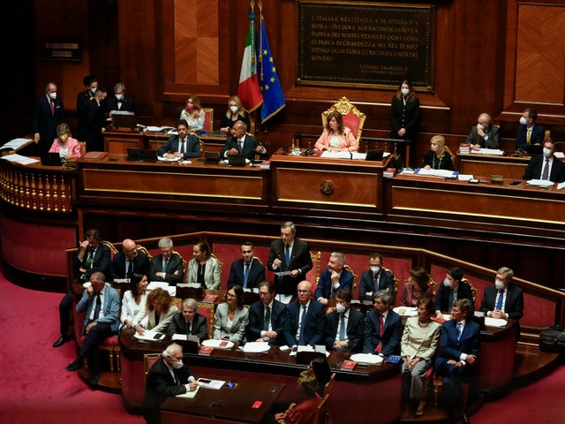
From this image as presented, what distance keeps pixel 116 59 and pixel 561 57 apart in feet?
20.5

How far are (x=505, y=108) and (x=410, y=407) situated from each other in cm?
539

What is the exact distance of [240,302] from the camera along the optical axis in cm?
959

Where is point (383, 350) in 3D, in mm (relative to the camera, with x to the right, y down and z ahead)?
(874, 1194, 9178)

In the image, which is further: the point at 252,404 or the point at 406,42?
the point at 406,42

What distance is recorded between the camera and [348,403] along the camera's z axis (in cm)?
858

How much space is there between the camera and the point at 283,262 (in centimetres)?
1066

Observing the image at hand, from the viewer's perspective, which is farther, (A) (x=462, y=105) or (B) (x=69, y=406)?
(A) (x=462, y=105)

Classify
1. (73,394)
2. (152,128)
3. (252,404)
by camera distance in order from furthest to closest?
(152,128), (73,394), (252,404)

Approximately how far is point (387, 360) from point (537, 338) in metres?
2.14

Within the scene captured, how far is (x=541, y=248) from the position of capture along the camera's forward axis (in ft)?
34.5

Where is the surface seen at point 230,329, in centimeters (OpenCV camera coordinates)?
(-46, 105, 955)

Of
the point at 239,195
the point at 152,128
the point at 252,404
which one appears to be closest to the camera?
the point at 252,404

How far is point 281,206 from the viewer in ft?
37.6

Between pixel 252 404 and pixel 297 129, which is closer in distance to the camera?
pixel 252 404

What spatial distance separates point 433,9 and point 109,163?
4.60 metres

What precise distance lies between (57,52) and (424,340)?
28.1 ft

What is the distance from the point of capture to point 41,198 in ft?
39.1

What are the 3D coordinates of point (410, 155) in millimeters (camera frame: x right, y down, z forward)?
(1634, -730, 13599)

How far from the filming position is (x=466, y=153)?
1238 centimetres

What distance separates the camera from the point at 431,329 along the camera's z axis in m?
9.13

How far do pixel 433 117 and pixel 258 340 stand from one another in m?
5.22

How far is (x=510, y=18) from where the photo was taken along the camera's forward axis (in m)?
13.0
